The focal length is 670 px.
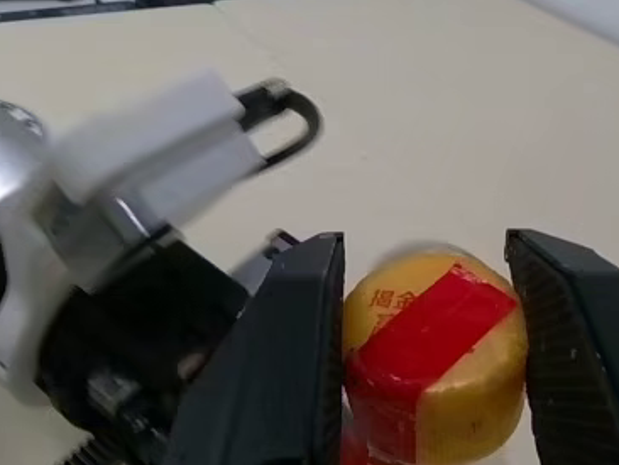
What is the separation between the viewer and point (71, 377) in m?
0.181

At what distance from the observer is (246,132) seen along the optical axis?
164 millimetres

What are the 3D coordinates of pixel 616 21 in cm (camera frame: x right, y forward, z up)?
(34.4, 70.9, 23.6)

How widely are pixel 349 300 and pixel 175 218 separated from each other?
0.186 feet

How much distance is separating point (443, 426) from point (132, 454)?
4.58 inches

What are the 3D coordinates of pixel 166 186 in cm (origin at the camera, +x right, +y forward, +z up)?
(-2.9, 13.9, 0.9)

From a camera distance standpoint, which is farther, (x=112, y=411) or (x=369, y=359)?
(x=112, y=411)

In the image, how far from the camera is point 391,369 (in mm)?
84

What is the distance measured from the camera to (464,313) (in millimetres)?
88

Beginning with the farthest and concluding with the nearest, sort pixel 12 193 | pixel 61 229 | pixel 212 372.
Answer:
pixel 12 193 → pixel 61 229 → pixel 212 372

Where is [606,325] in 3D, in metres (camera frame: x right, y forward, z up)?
(0.032, 0.070, -0.010)

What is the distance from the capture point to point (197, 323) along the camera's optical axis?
0.586ft

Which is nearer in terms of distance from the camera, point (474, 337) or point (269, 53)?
point (474, 337)

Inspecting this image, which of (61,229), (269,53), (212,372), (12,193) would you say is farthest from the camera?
(269,53)

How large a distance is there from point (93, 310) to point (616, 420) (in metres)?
0.145

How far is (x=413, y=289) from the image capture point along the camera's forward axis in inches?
3.63

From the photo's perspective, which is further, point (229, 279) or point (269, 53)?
point (269, 53)

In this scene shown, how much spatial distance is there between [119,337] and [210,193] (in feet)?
0.181

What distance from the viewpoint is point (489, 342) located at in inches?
3.33

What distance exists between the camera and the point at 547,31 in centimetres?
72.3

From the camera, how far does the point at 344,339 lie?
0.291ft

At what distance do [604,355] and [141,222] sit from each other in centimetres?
9.3

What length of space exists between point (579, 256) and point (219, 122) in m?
0.084
